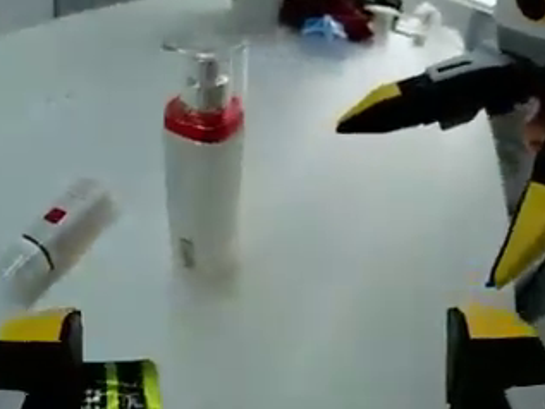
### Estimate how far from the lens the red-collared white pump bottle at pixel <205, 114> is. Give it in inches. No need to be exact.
about 7 in

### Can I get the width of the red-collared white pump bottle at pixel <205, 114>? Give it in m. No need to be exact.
about 0.04 m

